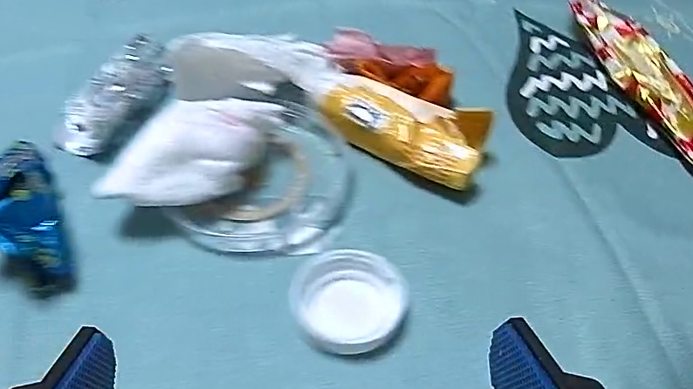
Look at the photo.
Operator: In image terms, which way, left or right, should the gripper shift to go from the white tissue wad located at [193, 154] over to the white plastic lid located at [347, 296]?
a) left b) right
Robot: b
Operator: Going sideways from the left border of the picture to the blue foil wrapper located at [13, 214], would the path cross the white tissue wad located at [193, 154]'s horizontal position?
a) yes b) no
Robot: b
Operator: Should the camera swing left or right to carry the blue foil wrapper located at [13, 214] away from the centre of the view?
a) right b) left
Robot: a
